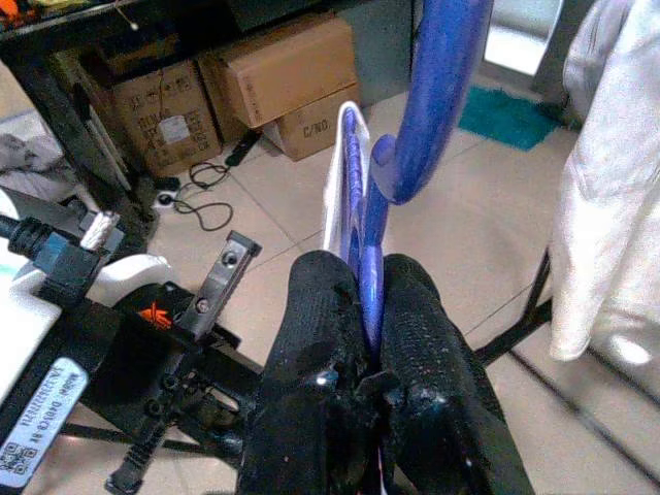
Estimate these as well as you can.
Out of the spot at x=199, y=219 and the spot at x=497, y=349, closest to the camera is the spot at x=497, y=349.
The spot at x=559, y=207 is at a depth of 471 millimeters.
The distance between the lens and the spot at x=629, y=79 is 392 millimeters.
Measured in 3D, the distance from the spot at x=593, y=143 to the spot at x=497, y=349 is 592 millimeters.
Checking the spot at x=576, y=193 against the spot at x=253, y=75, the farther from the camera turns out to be the spot at x=253, y=75.
